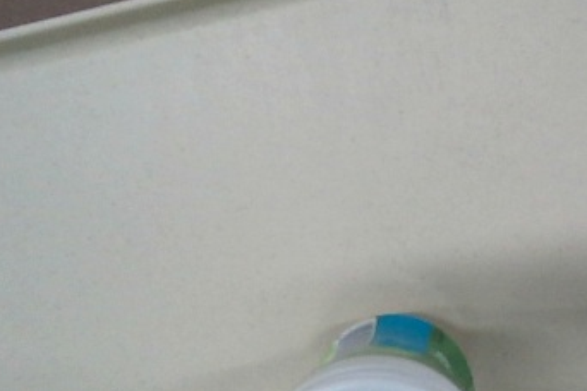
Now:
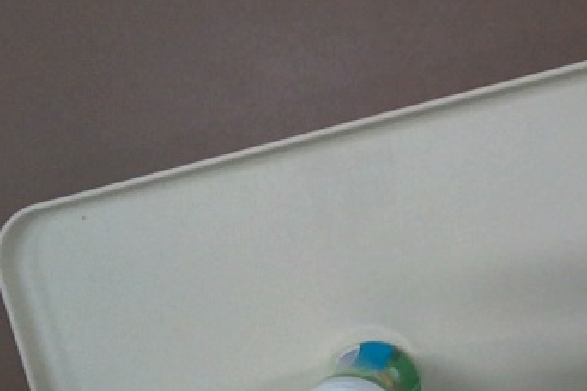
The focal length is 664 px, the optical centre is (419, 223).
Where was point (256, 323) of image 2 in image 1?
[210, 279]
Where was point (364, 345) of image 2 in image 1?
[384, 319]
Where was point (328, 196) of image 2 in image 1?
[337, 70]
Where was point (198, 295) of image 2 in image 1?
[113, 233]
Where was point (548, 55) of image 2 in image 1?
out of view
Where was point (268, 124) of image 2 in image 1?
out of view
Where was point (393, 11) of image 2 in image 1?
out of view
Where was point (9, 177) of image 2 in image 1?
out of view
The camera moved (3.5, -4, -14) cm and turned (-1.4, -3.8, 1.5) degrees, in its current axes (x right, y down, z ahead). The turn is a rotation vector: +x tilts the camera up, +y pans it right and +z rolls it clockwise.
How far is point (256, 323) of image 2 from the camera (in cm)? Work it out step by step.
Same point in image 1: (210, 279)
Lens distortion: small
With the camera's turn undone = (210, 279) rotated by (1.4, 3.8, -1.5) degrees = (259, 267)
Shift in y = 267 - 323 = -56 px
Pixels from centre = 267 - 223 = 44 px
Depth = (focal length * move down - pixels from centre * move ahead) / shift = (664 * (-4) - 44 * (-14)) / (-56) = (-2656 - (-616)) / (-56) = -2040 / (-56) = 36.4 cm
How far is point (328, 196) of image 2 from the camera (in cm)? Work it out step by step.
Same point in image 1: (337, 70)
Lens distortion: small
With the camera's turn undone = (337, 70) rotated by (1.4, 3.8, -1.5) degrees = (377, 55)
Shift in y = 55 - 196 = -141 px
Pixels from centre = 55 - 223 = -168 px
Depth = (focal length * move down - pixels from centre * move ahead) / shift = (664 * (-4) - (-168) * (-14)) / (-141) = (-2656 - 2352) / (-141) = -5008 / (-141) = 35.5 cm
